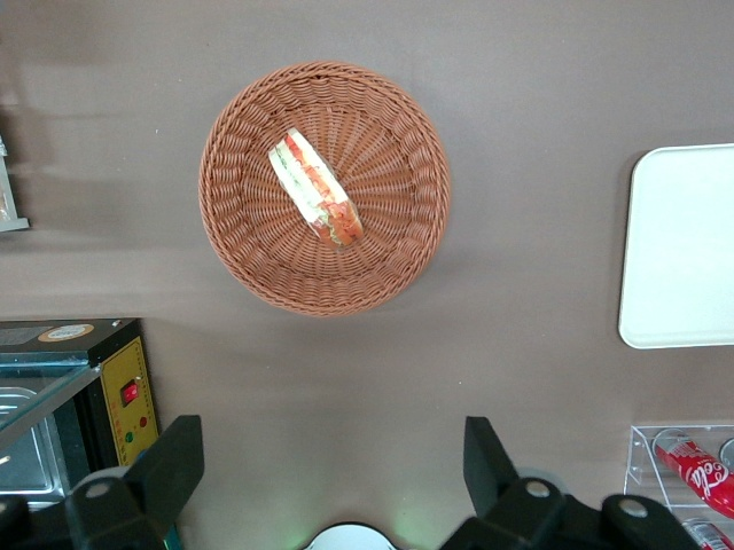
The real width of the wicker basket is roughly 0.290 m.
